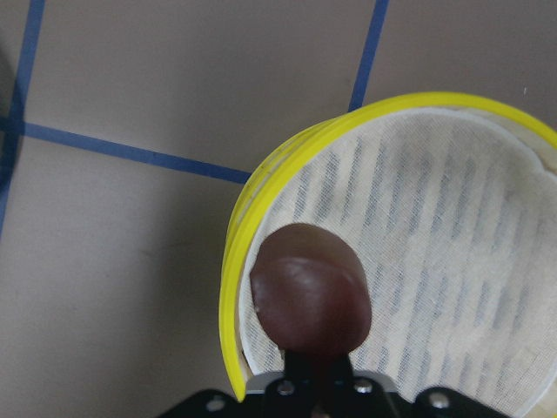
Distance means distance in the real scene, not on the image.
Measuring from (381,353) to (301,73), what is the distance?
208 mm

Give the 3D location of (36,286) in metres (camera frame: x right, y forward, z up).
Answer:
(-0.187, 0.305, -0.060)

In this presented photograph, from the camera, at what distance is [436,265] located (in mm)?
247

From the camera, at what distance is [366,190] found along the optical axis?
237mm

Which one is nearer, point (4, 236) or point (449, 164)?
point (449, 164)

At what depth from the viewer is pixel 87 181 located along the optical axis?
300 millimetres

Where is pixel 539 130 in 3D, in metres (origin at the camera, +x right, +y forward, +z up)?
(0.132, 0.206, 0.040)

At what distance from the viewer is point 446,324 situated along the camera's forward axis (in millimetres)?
252

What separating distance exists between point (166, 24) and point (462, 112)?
8.41 inches

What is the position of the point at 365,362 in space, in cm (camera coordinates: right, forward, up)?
(5.2, 24.9, -9.6)

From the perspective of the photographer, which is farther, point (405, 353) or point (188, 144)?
point (188, 144)

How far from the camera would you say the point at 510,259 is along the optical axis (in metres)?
0.251

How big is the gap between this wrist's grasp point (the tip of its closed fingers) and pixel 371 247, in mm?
97

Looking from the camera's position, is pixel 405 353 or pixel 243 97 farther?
pixel 243 97

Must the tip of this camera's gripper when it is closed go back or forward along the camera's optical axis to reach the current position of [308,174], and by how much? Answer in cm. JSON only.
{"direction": "forward", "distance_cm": 6.6}

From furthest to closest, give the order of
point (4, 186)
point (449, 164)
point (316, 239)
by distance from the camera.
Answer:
point (4, 186) → point (449, 164) → point (316, 239)

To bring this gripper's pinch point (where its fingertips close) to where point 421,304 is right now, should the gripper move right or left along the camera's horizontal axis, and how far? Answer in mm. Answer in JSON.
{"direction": "right", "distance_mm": 74}

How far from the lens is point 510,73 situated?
0.327 m

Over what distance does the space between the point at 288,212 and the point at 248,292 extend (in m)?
0.049

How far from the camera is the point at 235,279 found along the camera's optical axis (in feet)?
0.652

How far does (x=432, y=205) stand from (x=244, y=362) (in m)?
0.142

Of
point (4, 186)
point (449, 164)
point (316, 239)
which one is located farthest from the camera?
point (4, 186)

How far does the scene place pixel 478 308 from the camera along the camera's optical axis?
0.253 m

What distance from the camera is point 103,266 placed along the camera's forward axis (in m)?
0.309

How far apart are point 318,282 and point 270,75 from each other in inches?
8.63

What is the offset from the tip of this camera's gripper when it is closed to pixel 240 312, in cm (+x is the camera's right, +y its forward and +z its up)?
(-3.4, 5.7, 0.2)

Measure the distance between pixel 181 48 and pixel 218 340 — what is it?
0.228 metres
